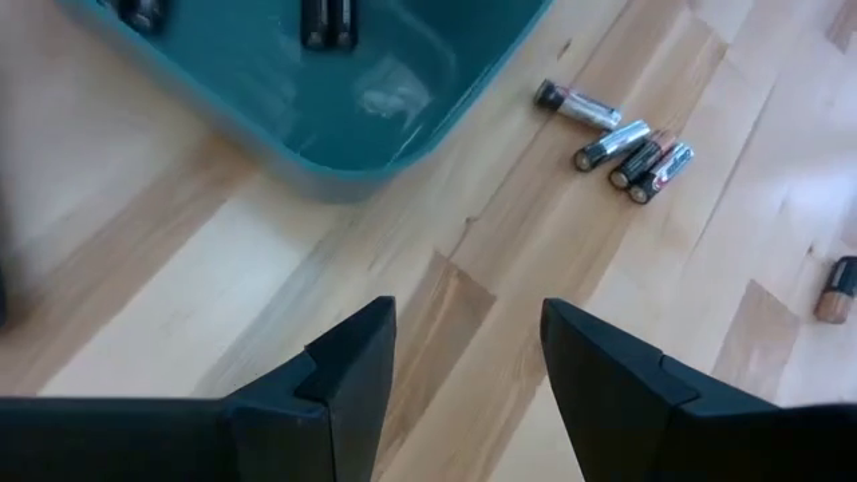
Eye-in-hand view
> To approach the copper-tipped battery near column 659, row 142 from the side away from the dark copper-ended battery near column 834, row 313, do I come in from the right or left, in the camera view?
left
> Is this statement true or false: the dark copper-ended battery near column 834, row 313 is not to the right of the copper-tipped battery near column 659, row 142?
false
